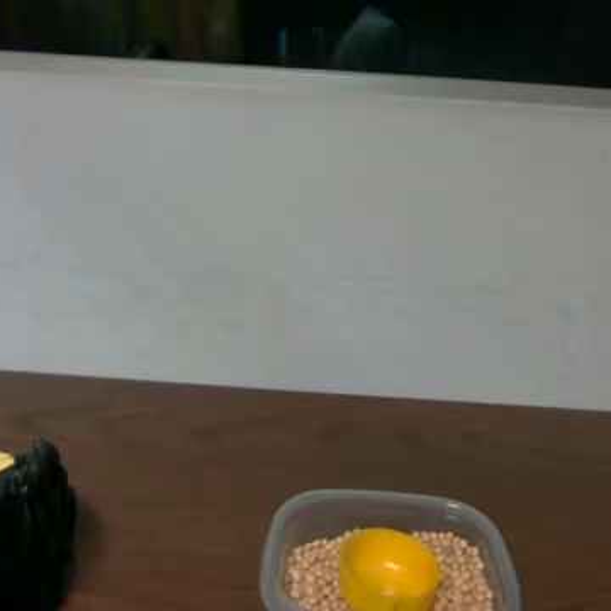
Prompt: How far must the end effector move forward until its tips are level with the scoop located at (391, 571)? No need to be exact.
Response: approximately 19 cm

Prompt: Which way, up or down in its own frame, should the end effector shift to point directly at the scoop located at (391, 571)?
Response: down

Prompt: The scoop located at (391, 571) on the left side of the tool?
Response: no

